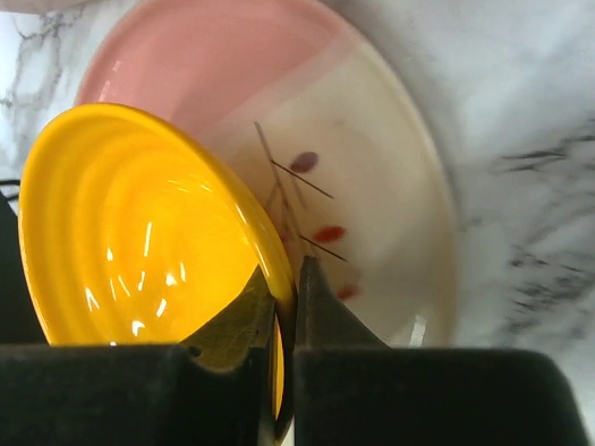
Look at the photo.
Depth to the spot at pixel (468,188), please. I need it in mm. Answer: About 136 mm from the camera.
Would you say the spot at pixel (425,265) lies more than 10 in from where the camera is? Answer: no
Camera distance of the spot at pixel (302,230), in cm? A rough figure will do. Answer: 17 cm from the camera.
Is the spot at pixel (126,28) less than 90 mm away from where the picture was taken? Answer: no
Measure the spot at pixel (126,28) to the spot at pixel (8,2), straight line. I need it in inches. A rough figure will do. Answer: It comes to 2 in.
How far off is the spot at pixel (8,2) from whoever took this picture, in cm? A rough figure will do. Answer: It's roughly 21 cm from the lens.
